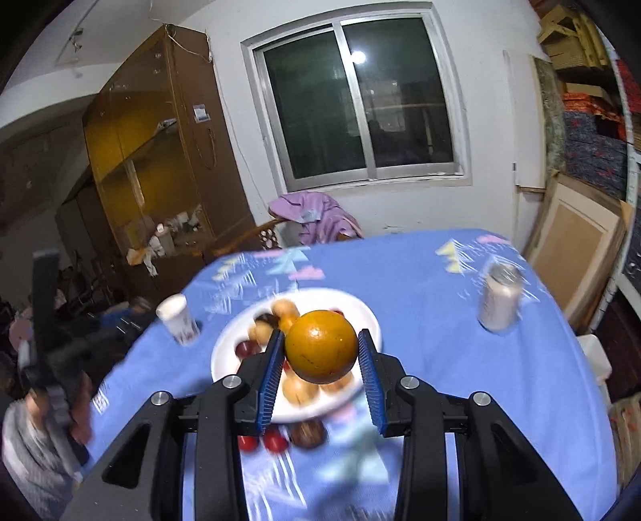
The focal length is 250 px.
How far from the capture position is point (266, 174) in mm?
1420

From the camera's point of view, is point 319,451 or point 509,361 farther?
point 509,361

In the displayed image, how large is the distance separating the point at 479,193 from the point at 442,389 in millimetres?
1296

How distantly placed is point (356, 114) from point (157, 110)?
1217mm

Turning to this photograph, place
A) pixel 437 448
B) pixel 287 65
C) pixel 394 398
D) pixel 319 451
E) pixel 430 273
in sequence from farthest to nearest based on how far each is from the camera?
1. pixel 287 65
2. pixel 430 273
3. pixel 319 451
4. pixel 394 398
5. pixel 437 448

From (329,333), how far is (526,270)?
48.6cm

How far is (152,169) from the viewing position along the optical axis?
4.727 feet

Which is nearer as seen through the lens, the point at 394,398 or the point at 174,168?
the point at 394,398

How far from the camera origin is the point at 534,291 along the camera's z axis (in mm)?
315

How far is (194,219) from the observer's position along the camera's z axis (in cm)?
151.8

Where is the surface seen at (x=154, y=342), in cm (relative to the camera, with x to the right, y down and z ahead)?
(-37.9, 15.6, 44.7)

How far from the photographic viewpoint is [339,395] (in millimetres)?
253

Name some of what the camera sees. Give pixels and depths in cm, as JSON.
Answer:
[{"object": "orange", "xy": [321, 347], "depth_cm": 10.6}, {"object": "wooden cabinet", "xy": [160, 160], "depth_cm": 138.9}]

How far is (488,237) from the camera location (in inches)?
19.79

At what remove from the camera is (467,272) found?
435 millimetres

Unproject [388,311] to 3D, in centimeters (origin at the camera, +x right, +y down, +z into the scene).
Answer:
(11.2, 6.4, 40.7)

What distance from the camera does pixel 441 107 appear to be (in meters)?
1.052

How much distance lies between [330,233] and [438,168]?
78.7 cm
